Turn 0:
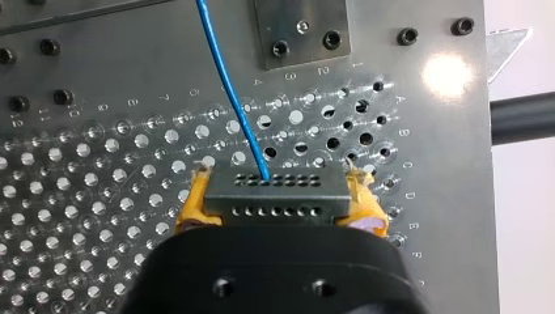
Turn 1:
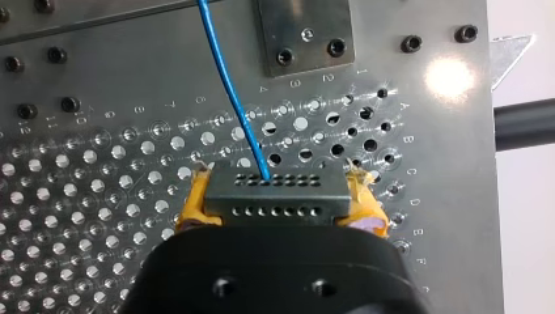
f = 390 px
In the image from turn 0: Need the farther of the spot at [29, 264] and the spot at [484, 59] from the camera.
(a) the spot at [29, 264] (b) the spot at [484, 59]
a
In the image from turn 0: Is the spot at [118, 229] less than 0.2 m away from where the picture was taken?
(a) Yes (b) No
b
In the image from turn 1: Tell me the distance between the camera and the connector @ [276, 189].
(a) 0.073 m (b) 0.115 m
b
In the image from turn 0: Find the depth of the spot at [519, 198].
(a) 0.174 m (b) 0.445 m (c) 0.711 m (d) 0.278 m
d
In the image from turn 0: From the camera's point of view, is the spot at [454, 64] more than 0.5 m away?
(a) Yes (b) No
b
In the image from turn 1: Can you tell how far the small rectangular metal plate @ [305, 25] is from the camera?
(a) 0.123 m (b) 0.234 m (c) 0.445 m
b
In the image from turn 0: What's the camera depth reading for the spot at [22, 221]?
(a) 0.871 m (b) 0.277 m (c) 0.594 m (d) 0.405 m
b
